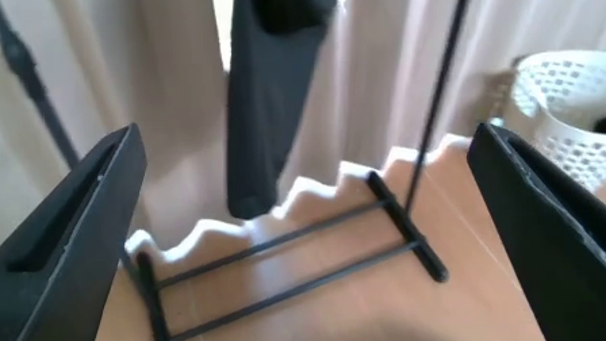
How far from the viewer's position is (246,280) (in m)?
1.242

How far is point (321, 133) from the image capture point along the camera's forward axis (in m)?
1.263

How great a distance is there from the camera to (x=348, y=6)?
1.018 metres

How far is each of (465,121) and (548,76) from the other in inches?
10.75

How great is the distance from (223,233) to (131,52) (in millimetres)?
641

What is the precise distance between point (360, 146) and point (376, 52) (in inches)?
13.84

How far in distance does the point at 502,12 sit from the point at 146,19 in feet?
2.958

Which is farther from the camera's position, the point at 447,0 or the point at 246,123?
the point at 447,0

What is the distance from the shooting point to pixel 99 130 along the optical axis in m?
0.979

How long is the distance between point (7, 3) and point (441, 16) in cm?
96.4

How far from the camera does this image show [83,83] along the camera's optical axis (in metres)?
0.897

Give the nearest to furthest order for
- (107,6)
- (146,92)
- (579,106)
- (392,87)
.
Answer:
(107,6), (146,92), (392,87), (579,106)

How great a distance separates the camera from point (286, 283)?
1.237 m

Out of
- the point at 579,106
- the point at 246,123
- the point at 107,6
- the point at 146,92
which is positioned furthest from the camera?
the point at 579,106

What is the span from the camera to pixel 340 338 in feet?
3.715

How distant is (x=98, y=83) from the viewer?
0.895m

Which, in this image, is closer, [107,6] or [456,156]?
[107,6]

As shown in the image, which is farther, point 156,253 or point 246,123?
point 156,253

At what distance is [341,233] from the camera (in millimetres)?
1345

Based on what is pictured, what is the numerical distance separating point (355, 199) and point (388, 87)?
39.7 cm

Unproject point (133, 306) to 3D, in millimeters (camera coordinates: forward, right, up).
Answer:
(1183, -462, -370)

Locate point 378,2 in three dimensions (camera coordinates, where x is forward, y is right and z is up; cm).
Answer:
(102.6, 17.4, 39.3)

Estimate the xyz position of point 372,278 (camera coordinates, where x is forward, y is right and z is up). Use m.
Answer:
(1.248, 0.192, -0.298)
